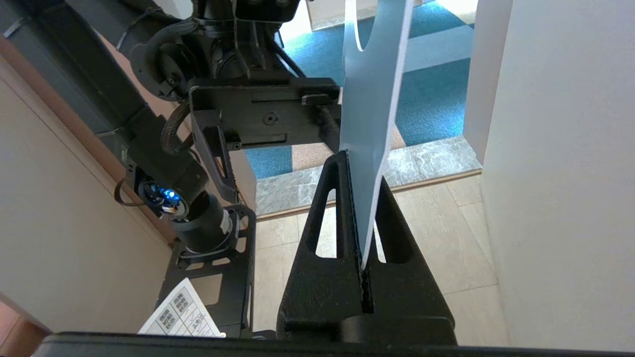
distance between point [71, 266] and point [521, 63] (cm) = 112.3
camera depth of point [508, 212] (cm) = 81.6
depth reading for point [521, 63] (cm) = 70.5
